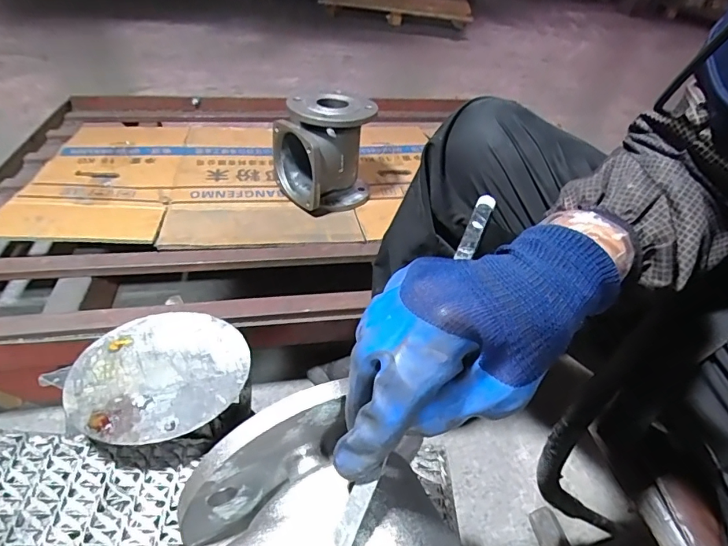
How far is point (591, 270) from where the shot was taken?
0.239 m

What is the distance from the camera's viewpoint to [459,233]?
18.72 inches

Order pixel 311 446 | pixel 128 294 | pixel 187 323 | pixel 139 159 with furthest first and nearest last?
pixel 139 159, pixel 128 294, pixel 187 323, pixel 311 446

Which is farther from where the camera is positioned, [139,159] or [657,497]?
[139,159]

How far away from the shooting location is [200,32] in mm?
2475

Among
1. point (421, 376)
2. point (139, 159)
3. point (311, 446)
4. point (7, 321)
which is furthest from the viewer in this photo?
point (139, 159)

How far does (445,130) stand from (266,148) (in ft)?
2.678

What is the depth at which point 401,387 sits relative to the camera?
8.37 inches

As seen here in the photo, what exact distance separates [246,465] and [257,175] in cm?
88.2

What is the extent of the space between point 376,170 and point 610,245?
35.77 inches

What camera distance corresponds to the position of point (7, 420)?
0.649 m

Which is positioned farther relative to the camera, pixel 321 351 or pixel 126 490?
pixel 321 351

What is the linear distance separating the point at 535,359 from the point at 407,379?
0.064 metres

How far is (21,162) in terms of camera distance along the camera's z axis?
3.297ft

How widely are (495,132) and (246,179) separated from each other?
72.6 cm

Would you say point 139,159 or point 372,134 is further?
point 372,134

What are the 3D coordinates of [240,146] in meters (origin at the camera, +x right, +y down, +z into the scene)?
(-0.319, -0.329, 1.176)

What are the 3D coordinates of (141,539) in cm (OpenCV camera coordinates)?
(-18.1, 21.7, 36.9)

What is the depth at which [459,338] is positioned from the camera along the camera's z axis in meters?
0.207

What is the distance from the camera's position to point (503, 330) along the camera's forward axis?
21.2 cm

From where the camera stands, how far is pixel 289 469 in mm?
280

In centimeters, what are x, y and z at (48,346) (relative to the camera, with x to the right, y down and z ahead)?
(-41.3, 9.6, 59.3)

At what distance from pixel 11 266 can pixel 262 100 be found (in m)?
0.908
